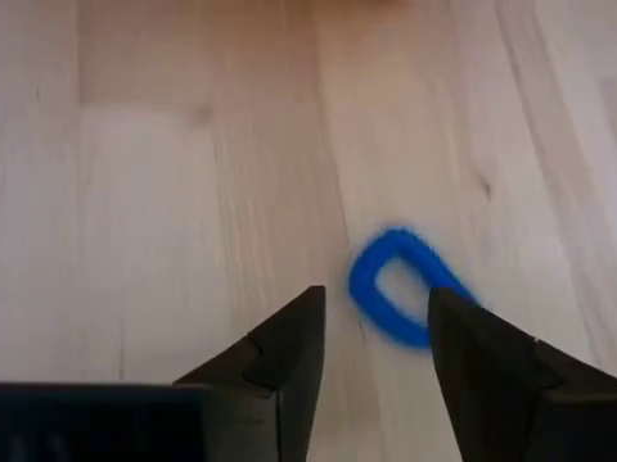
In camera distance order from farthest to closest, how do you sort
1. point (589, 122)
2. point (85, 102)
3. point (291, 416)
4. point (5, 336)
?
point (589, 122) > point (85, 102) > point (5, 336) > point (291, 416)

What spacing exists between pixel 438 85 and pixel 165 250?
0.442 ft

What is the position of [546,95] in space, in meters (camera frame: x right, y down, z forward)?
(0.113, -0.065, 0.190)

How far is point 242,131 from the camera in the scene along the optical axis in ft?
0.54

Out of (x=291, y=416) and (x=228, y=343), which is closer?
(x=291, y=416)

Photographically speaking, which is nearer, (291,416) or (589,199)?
(291,416)

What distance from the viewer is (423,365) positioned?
5.88 inches

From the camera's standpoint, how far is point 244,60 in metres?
0.17

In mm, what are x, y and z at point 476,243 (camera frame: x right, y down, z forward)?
(68, 5, 165)

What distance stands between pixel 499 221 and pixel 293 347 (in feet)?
0.43

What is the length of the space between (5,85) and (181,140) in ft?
0.21

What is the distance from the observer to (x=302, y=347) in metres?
0.07

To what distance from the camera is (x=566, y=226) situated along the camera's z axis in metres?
0.17

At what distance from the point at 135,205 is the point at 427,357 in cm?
11.9

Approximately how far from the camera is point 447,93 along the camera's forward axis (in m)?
0.18

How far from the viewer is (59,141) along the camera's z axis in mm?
156

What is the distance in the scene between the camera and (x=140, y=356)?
14.0cm

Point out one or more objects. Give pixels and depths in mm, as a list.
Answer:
- loose blue keychain (404, 285): 156 mm
